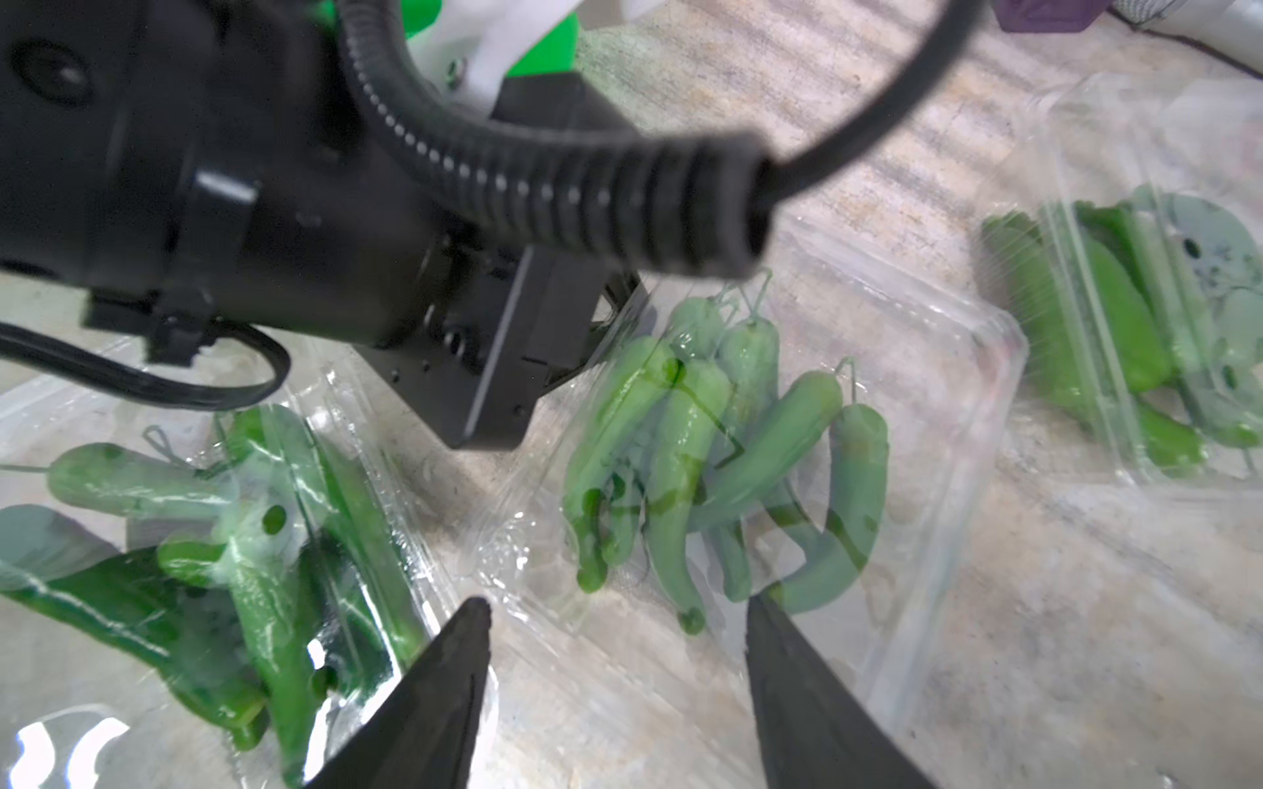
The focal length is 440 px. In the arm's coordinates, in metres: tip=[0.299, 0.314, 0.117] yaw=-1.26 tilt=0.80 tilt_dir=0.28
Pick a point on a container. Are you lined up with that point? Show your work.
Container: at (936, 352)
Going straight down, the gripper lands at: (611, 585)
Gap right in the picture ≈ 0.169 m
Gap up in the picture ≈ 0.105 m
Picture right, in the arm's axes = (cos(yaw), sin(yaw)) = (cos(-1.26), sin(-1.26)) = (0.306, -0.952)
Picture up, in the arm's axes = (-sin(yaw), cos(yaw)) = (0.952, 0.306)
Move = gap right × picture right + gap up × picture up = 0.169 × (0.306, -0.952) + 0.105 × (0.952, 0.306) = (0.152, -0.129) m
Target = tip + move = (0.299, 0.314) + (0.152, -0.129) = (0.451, 0.185) m
Length of the move = √(0.152² + (-0.129)²) = 0.199 m
Lined up (within 0.02 m)? 0.199 ≥ 0.02, so no
